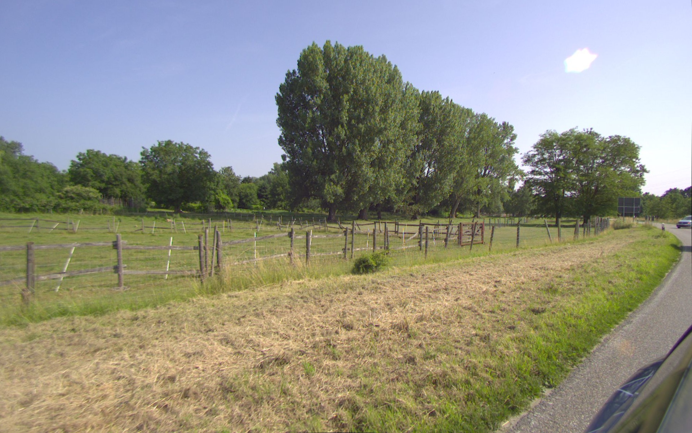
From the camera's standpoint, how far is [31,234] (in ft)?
105

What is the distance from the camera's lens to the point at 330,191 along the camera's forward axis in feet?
186

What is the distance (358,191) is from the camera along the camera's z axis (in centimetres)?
6152

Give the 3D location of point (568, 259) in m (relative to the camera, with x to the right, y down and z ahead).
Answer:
(7.09, 1.42, 11.18)

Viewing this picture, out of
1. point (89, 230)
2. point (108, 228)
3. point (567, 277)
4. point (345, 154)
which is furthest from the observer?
point (345, 154)

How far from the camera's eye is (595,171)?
65115 mm

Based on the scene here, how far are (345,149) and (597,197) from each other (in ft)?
153

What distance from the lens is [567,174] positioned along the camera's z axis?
209 ft

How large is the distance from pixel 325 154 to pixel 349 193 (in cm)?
1238

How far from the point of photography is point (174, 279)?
35.4ft

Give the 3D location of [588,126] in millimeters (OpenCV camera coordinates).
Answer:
(51588, -17252, 74831)

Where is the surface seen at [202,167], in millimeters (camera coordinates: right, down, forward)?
(-31003, -9667, 79500)

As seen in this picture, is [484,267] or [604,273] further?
[484,267]

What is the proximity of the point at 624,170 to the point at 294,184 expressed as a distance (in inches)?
2393

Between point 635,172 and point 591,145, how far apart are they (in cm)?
1463

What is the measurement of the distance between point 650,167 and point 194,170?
9160 cm

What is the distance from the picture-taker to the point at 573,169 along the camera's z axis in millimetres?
63910

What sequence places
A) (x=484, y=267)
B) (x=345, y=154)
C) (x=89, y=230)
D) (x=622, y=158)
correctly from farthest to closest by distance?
(x=622, y=158), (x=345, y=154), (x=89, y=230), (x=484, y=267)

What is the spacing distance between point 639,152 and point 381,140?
49.6m

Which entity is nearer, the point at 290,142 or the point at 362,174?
the point at 362,174

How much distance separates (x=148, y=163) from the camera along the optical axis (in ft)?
244

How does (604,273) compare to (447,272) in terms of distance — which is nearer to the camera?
(604,273)

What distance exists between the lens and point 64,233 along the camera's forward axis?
32901mm
